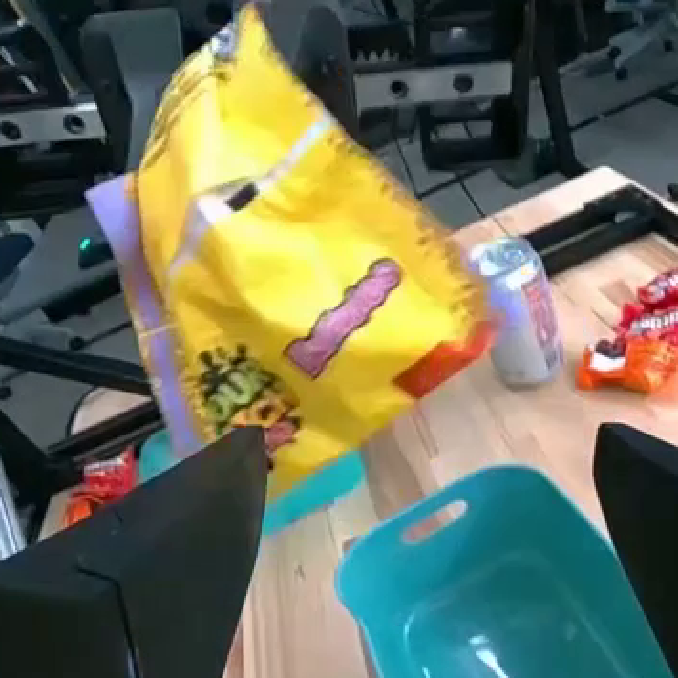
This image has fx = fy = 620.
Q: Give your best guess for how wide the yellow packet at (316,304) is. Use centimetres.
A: Roughly 7.1cm.
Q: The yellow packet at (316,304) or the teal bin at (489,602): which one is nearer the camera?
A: The yellow packet.
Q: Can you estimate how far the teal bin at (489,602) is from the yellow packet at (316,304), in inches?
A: Roughly 14.2in.
